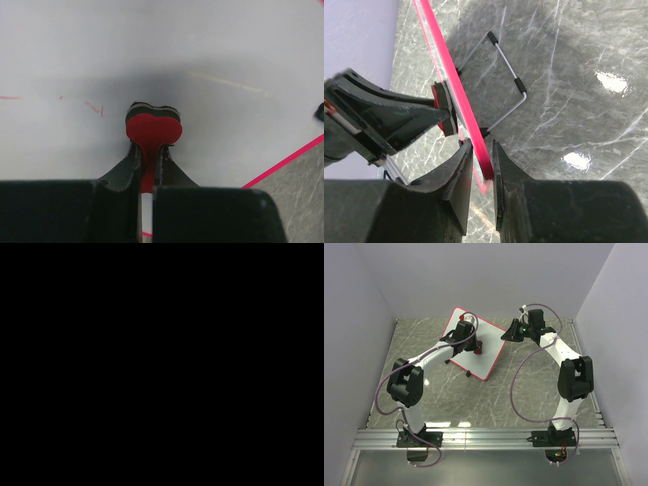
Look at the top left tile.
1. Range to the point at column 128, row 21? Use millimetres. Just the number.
103
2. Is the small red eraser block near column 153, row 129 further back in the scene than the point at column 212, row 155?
No
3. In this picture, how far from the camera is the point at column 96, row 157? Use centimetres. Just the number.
15.2
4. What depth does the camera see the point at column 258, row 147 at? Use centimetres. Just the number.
16.2
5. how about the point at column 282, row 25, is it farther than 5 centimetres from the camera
Yes
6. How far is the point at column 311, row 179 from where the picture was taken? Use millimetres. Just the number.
433
